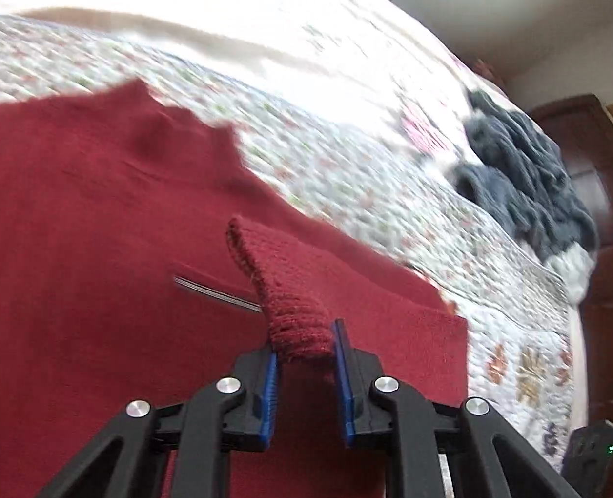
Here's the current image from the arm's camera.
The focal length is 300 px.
depth of point <280, 69>: 336 mm.
true distance point <479, 24> to point <273, 118>: 1638 mm.
estimated 3D distance, point <147, 333> to point <121, 150>: 139 mm.
